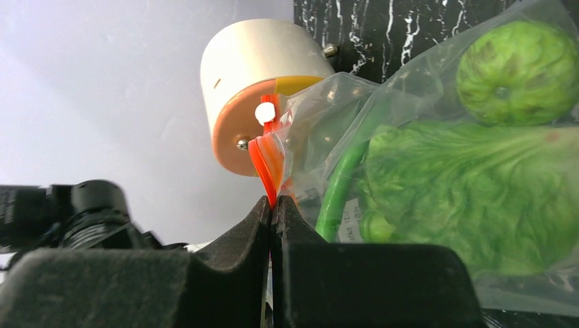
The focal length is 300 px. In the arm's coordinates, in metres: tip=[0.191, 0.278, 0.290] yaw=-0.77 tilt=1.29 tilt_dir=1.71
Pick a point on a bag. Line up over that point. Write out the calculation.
Bag: pixel (429, 158)
Spot straight below the gripper: (538, 165)
Error right in the picture ≈ -0.044 m
Error up in the picture ≈ 0.001 m
Picture right, in the arm's axes = (cos(yaw), sin(yaw)) = (cos(-0.77), sin(-0.77)) = (0.718, -0.696)
Picture up, in the arm's axes = (-sin(yaw), cos(yaw)) = (0.696, 0.718)
Move = error right × picture right + error up × picture up = -0.044 × (0.718, -0.696) + 0.001 × (0.696, 0.718) = (-0.031, 0.031) m
New position = tip + move = (0.191, 0.278) + (-0.031, 0.031) = (0.160, 0.309) m
Distance to move = √((-0.031)² + 0.031²) = 0.044 m
Lined up already (within 0.02 m)? 0.044 ≥ 0.02, so no
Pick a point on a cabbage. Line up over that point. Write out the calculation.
Cabbage: pixel (469, 186)
Spot straight below the gripper: (538, 165)
Error right in the picture ≈ -0.019 m
Error up in the picture ≈ -0.018 m
Picture right, in the arm's axes = (cos(yaw), sin(yaw)) = (cos(-0.77), sin(-0.77)) = (0.718, -0.696)
Picture up, in the arm's axes = (-sin(yaw), cos(yaw)) = (0.696, 0.718)
Move = error right × picture right + error up × picture up = -0.019 × (0.718, -0.696) + (-0.018) × (0.696, 0.718) = (-0.026, 0.000) m
New position = tip + move = (0.191, 0.278) + (-0.026, 0.000) = (0.165, 0.278) m
Distance to move = √((-0.026)² + 0.000²) = 0.026 m
Lined up already (within 0.02 m)? 0.026 ≥ 0.02, so no
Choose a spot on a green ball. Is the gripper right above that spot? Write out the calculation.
Green ball: pixel (517, 74)
Spot straight below the gripper: (538, 165)
Error right in the picture ≈ -0.037 m
Error up in the picture ≈ 0.068 m
Picture right, in the arm's axes = (cos(yaw), sin(yaw)) = (cos(-0.77), sin(-0.77)) = (0.718, -0.696)
Picture up, in the arm's axes = (-sin(yaw), cos(yaw)) = (0.696, 0.718)
Move = error right × picture right + error up × picture up = -0.037 × (0.718, -0.696) + 0.068 × (0.696, 0.718) = (0.021, 0.075) m
New position = tip + move = (0.191, 0.278) + (0.021, 0.075) = (0.212, 0.353) m
Distance to move = √(0.021² + 0.075²) = 0.078 m
Lined up (within 0.02 m)? 0.078 ≥ 0.02, so no
